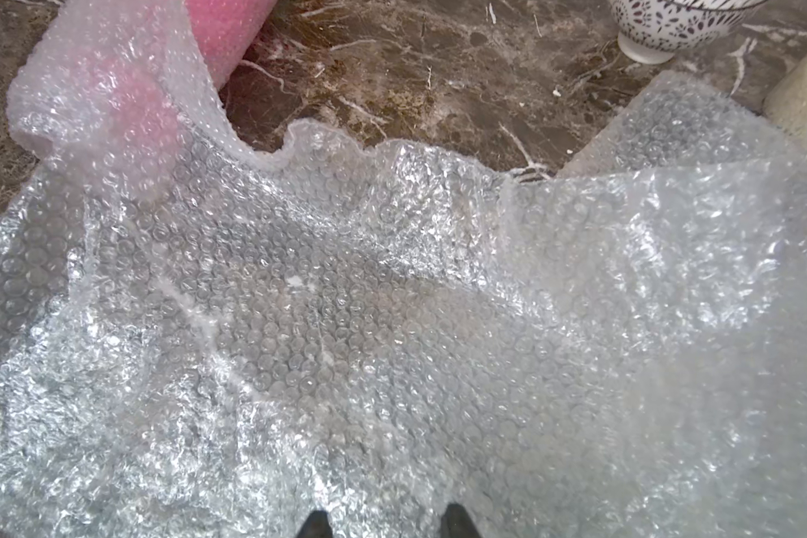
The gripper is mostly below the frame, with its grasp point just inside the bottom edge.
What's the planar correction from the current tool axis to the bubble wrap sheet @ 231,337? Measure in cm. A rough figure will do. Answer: Left by 10 centimeters, down by 3 centimeters
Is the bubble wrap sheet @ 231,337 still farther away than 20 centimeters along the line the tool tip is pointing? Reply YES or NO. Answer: NO
